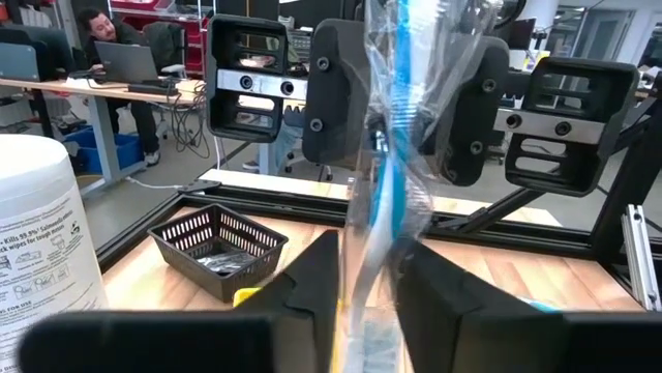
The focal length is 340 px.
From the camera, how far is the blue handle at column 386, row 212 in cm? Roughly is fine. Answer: Estimated at 8 centimeters.
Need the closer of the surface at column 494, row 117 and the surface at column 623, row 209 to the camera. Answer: That would be the surface at column 494, row 117.
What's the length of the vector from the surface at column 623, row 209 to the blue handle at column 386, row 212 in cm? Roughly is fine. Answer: Best guess: 61 centimeters.
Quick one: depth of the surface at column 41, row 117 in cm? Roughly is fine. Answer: It's 227 centimeters away.
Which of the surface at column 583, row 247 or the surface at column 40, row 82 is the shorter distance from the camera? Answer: Should be the surface at column 583, row 247.
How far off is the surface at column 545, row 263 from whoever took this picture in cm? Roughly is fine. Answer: It's 53 centimeters away.
